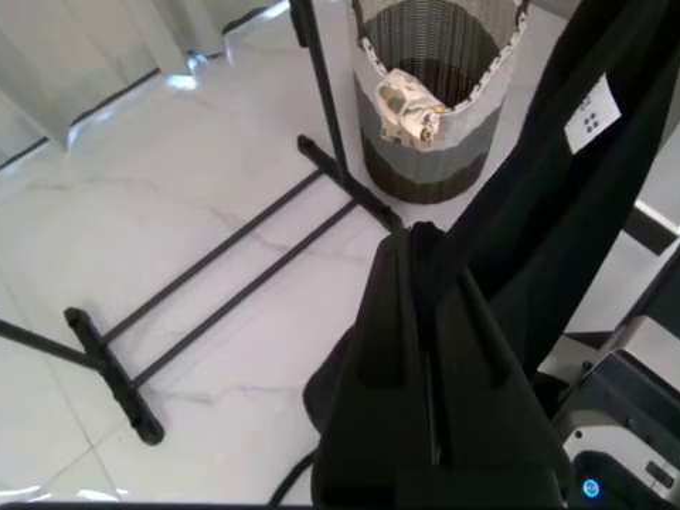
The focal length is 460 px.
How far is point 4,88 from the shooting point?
124.2cm

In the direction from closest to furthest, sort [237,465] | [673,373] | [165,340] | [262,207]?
[673,373] < [237,465] < [165,340] < [262,207]

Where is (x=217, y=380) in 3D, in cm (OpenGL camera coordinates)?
(-26.6, -27.6, -103.1)

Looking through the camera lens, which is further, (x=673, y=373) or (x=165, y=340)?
(x=165, y=340)

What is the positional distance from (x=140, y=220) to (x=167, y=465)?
2.082 feet

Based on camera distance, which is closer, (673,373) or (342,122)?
(673,373)

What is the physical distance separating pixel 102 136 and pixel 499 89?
1.17 metres

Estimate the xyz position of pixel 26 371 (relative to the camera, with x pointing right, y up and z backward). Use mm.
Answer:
(-721, -270, -1108)

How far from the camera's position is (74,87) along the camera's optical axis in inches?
55.66

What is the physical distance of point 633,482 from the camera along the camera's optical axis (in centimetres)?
41.6

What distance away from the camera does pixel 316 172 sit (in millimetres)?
1254

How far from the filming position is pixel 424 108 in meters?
0.71

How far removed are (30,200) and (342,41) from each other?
1.04 meters

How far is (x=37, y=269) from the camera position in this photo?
1239mm

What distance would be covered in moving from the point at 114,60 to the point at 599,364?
1526mm

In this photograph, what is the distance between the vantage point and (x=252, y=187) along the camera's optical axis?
4.175ft

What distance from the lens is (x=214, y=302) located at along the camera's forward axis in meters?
1.12

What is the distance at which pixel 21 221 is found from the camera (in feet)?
4.34

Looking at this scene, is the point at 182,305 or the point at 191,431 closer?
the point at 191,431

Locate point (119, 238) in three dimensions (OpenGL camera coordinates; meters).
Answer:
(-0.575, 0.043, -1.251)

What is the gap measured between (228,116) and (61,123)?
19.25 inches

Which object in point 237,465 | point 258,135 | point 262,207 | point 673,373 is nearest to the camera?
point 673,373

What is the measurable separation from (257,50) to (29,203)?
32.37 inches
